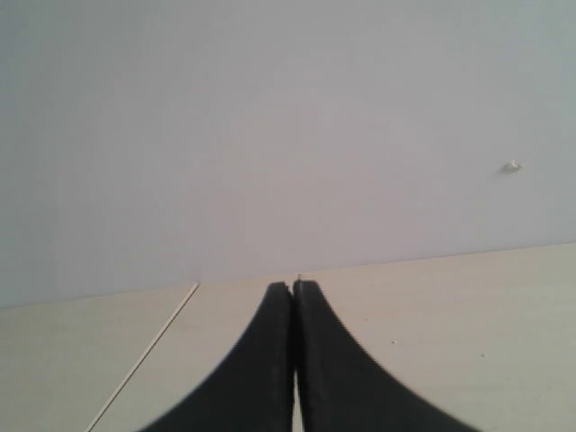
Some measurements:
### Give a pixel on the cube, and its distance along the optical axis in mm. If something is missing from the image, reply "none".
none

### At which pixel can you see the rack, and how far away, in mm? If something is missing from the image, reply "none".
none

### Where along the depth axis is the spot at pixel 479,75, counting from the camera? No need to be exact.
570 millimeters

